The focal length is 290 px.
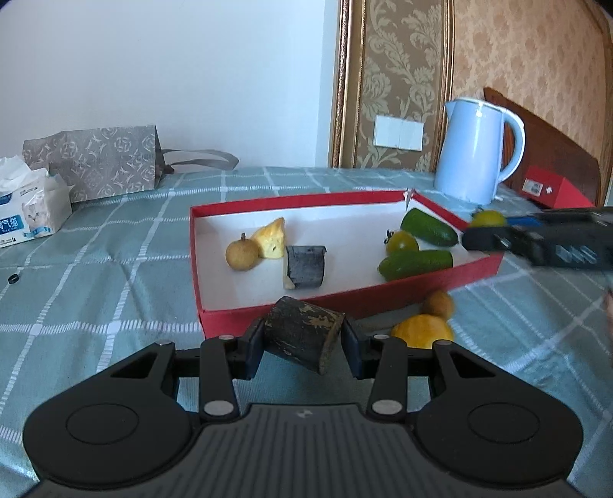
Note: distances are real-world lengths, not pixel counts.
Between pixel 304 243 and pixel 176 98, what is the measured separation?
24.24 inches

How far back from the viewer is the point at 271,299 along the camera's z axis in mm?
227

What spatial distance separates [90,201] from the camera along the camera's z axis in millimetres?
413

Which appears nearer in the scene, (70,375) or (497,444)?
(497,444)

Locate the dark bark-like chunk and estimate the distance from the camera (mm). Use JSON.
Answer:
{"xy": [303, 334], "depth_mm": 130}

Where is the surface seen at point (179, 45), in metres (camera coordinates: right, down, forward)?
(-0.327, -0.559, 0.555)

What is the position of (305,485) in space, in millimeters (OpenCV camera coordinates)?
(0, 40, 39)

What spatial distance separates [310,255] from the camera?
229 millimetres

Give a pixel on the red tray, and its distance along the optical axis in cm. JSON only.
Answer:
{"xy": [291, 199], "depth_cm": 35.7}

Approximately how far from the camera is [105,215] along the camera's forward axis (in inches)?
14.39

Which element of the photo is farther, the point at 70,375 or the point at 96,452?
the point at 70,375

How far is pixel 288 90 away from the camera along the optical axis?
706 millimetres

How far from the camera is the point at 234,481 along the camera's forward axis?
0.126 feet

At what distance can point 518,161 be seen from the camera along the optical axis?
498mm

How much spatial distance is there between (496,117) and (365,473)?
69.2cm

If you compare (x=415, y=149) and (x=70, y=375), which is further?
(x=415, y=149)

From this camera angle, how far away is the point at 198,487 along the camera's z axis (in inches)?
1.40

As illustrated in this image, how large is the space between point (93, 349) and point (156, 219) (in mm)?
234

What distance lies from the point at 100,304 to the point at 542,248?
0.32 m
